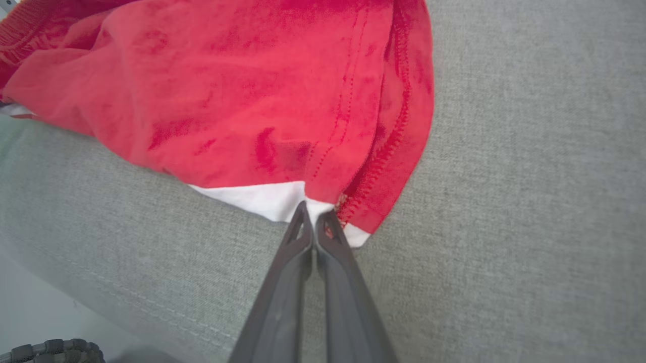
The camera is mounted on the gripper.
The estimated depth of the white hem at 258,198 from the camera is 11.1 cm.
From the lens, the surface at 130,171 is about 13.5 cm away.
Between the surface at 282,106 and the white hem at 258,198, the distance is 4.6 cm.
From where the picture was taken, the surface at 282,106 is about 12.0 cm away.
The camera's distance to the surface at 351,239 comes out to 10.2 cm.
